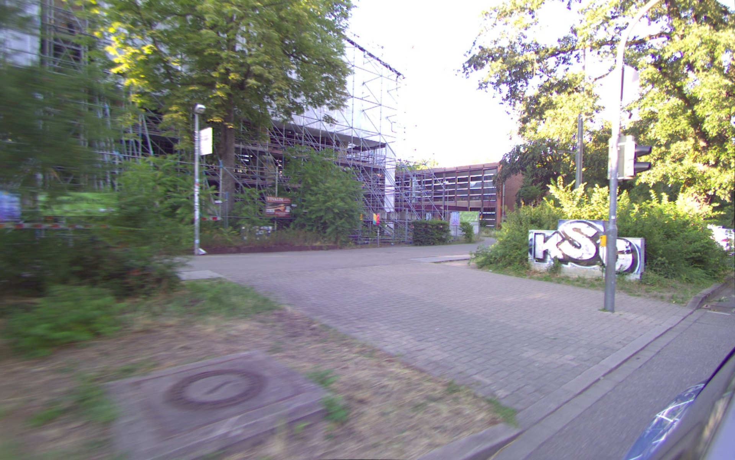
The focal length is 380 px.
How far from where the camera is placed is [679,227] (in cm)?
1068

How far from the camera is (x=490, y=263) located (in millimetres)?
11773

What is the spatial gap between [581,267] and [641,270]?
4.29 ft

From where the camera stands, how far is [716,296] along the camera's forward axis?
8649 mm

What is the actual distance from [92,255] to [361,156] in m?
24.5

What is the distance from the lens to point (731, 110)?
40.4ft

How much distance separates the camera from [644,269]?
905 cm

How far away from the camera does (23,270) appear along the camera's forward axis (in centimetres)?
458

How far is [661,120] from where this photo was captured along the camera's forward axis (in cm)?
1313

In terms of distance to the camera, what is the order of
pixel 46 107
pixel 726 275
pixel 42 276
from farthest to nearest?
pixel 726 275, pixel 42 276, pixel 46 107

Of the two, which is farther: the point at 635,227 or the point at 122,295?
the point at 635,227

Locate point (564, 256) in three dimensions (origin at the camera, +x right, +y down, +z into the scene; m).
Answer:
(5.50, 0.82, 10.36)

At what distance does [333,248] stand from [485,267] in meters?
6.59

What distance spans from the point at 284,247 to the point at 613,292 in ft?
34.4

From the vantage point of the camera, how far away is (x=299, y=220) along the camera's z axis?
17.0 meters

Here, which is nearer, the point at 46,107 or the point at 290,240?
the point at 46,107

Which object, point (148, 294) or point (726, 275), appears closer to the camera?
point (148, 294)

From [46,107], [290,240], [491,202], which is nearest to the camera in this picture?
[46,107]

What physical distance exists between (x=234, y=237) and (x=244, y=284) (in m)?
6.44

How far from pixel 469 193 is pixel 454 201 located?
2.53m

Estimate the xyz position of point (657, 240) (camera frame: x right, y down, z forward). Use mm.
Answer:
(7338, 355, 9454)

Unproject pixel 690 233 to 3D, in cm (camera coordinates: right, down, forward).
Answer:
(931, 22, 1078)

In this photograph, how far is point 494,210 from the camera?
46.4 metres
